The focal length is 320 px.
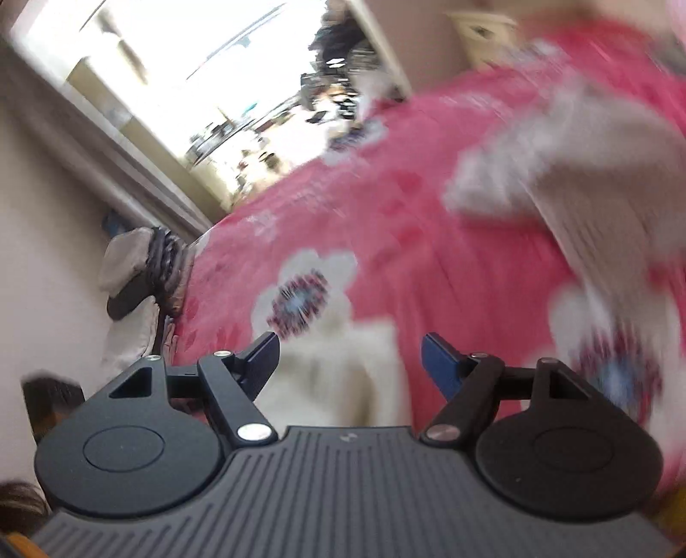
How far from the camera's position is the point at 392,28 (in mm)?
1287

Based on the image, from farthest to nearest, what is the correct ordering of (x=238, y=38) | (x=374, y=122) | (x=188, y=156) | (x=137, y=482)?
(x=238, y=38)
(x=188, y=156)
(x=374, y=122)
(x=137, y=482)

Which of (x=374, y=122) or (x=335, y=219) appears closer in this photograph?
(x=335, y=219)

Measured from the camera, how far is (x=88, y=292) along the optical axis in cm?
126.8

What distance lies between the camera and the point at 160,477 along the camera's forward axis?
38 millimetres

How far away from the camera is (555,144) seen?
1.090ft

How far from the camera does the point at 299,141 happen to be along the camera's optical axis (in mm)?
2431

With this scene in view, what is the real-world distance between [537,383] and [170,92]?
293.8 centimetres

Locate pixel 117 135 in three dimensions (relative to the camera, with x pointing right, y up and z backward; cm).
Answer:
(-149.7, 85.2, -153.9)

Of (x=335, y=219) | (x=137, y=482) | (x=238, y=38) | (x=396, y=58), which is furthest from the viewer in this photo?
(x=238, y=38)

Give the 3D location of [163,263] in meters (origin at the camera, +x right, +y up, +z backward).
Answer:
(-0.523, 0.011, -0.800)

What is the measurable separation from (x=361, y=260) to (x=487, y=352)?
10.51 inches

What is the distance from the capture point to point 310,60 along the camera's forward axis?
6.161 ft

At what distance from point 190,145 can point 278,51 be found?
1426 mm

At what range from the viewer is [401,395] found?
35.2 cm

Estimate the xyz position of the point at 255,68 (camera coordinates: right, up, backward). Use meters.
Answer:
(-0.949, 2.012, -2.697)

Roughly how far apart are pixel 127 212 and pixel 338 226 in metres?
1.474

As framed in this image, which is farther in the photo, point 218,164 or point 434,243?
point 218,164

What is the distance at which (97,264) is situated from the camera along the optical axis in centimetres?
139.1

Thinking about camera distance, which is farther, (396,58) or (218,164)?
(218,164)

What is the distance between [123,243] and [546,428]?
0.997 m

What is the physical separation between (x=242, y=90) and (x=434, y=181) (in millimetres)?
3085

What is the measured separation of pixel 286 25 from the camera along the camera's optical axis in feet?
8.016
